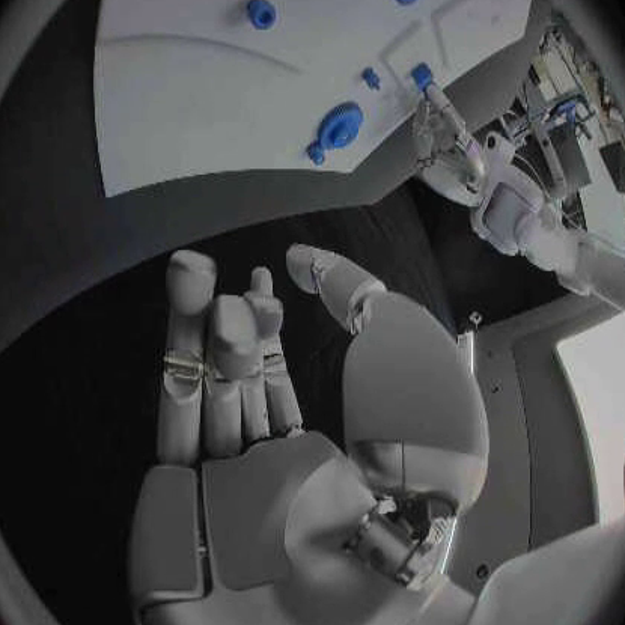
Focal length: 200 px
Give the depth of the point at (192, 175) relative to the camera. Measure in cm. It's about 15.9 cm away.
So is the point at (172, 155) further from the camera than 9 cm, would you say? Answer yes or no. Yes.
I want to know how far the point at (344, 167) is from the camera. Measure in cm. Depth: 34.2 cm.
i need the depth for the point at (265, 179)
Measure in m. The point at (265, 179) sits about 0.261 m away.
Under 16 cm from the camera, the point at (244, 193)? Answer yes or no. No.
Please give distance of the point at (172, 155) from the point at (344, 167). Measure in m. Looks like 0.302 m.
